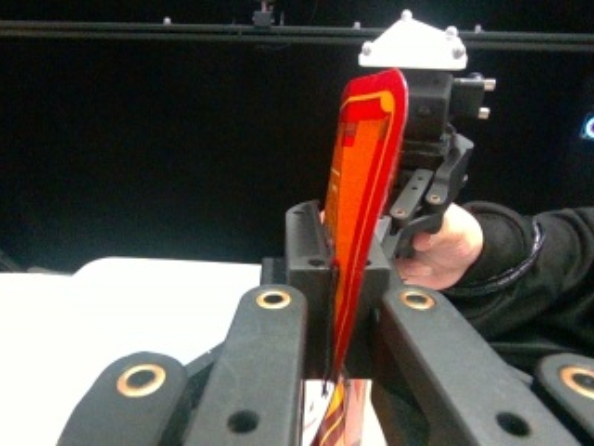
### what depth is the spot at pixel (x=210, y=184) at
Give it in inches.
44.9 inches

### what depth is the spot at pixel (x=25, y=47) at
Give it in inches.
40.7 inches

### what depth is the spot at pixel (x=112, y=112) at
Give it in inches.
42.6 inches

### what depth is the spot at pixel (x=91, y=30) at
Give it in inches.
39.0 inches

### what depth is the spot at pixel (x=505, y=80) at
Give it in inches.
41.2 inches

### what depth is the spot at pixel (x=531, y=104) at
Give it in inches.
42.0 inches

